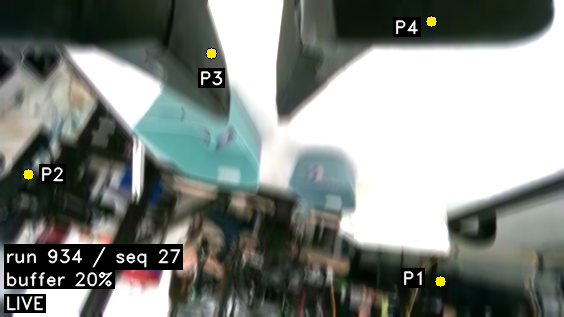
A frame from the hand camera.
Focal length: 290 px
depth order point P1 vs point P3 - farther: point P1
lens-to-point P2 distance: 0.722 metres
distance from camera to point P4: 0.037 metres
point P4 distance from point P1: 3.967 metres
